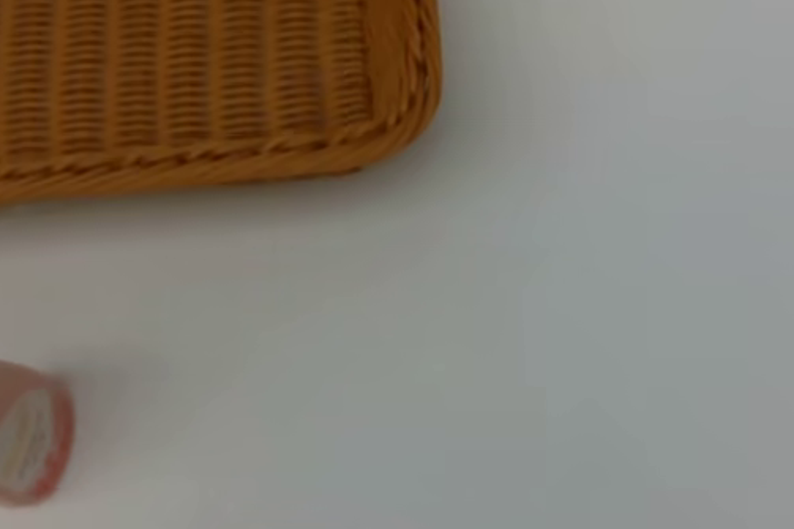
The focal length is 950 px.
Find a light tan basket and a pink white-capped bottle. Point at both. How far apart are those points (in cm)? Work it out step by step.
Light tan basket: at (86, 89), depth ≈ 44.1 cm
Pink white-capped bottle: at (5, 412), depth ≈ 34.8 cm
Difference in the image plane ≈ 14.4 cm
Depth difference = 44.1 - 34.8 = 9.3 cm
Straight-line distance = √(difference in the image plane² + depth difference²) = √(14.4² + 9.3²) = 17.1 cm
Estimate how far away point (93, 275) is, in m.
0.427
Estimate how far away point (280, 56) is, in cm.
44.4
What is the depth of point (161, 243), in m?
0.431
